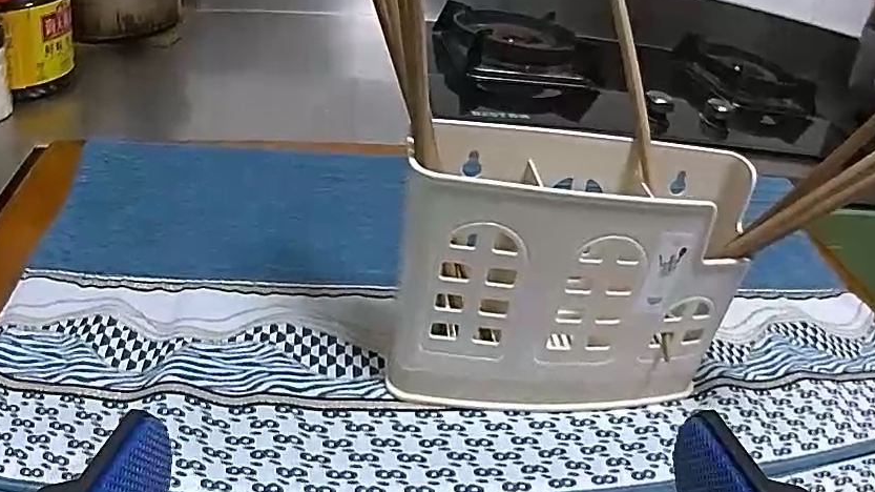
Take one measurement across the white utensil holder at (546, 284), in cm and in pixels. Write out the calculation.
Real size ~ 15.4 cm
Edge pixels: (559, 408), (587, 134)
Apparent size = sqrt((587 - 559)**2 + (408 - 134)**2) = 275 px
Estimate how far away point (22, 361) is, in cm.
32.7
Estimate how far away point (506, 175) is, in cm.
33.9
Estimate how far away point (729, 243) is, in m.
0.32
